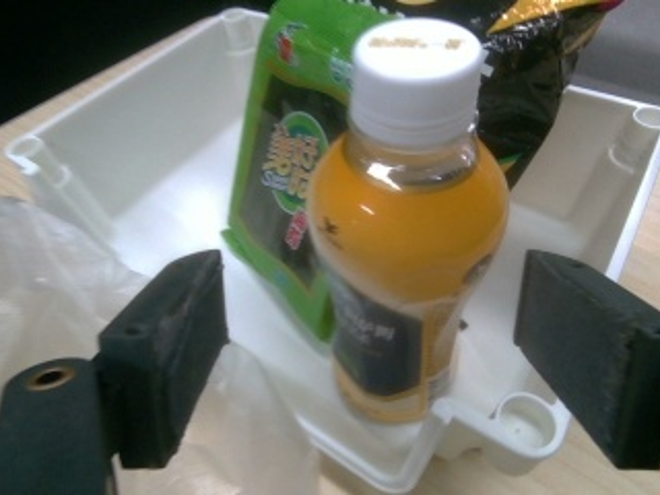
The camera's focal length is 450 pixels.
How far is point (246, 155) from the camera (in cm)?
25.5
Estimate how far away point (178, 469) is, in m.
0.203
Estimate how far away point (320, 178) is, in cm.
12.7
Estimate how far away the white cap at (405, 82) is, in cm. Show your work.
True span: about 2.8 cm
Endpoints: (353, 78), (477, 88)
Span in pixels = sqrt((477 - 353)^2 + (88 - 78)^2) = 124 px
Depth = focal length * true span / span in pixels = 450 * 2.8 / 124 = 10.2 cm
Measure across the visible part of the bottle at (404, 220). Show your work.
True span: about 5.5 cm
Endpoints: (308, 220), (506, 220)
Span in pixels = 506 - 308 = 198 px
